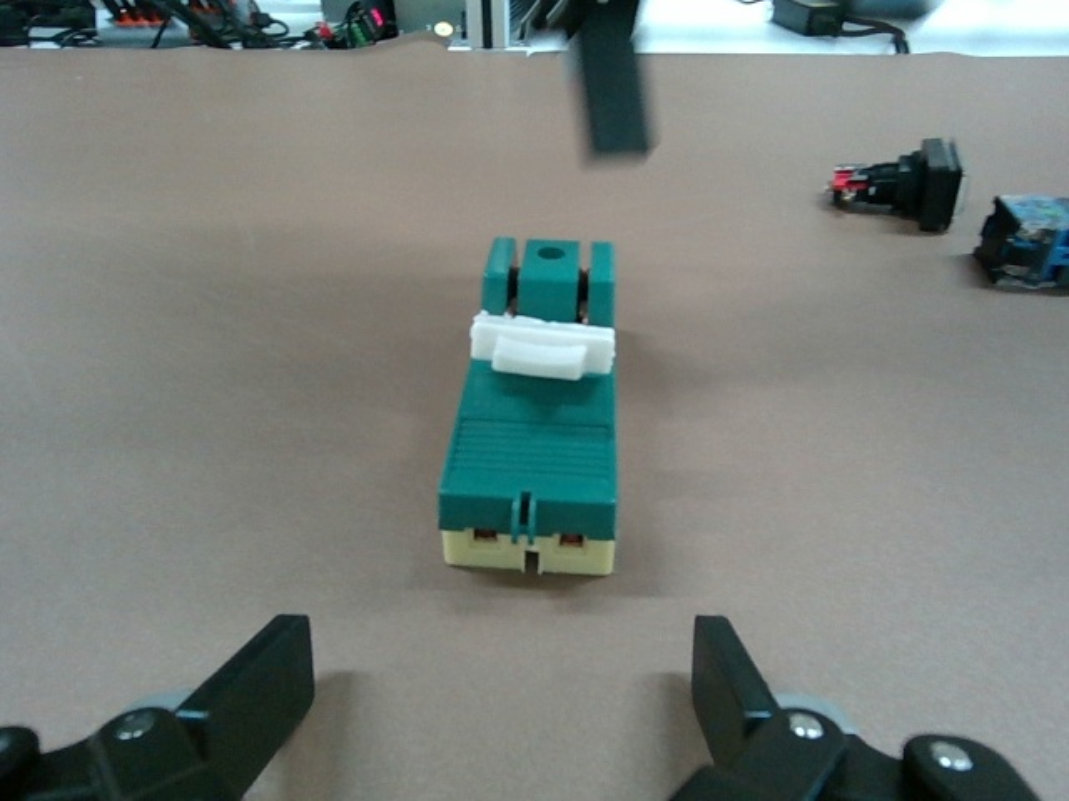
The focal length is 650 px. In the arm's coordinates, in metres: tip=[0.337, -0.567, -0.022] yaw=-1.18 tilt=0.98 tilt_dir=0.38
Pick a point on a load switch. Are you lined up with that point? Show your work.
Load switch: pixel (535, 444)
Spot straight below the gripper: (499, 652)
Offset right in the picture ≈ 0.010 m
Offset up in the picture ≈ 0.034 m
Picture right, in the arm's axes = (cos(yaw), sin(yaw)) = (cos(-1.18), sin(-1.18)) = (0.381, -0.925)
Picture up, in the arm's axes = (-sin(yaw), cos(yaw)) = (0.925, 0.381)
Move = offset right · picture right + offset up · picture up = 0.010 · (0.381, -0.925) + 0.034 · (0.925, 0.381) = (0.035, 0.004) m
Goal = tip + move = (0.337, -0.567) + (0.035, 0.004) = (0.372, -0.563) m
Distance to move = √(0.035² + 0.004²) = 0.035 m
Lined up (within 0.02 m)? 0.035 ≥ 0.02, so no
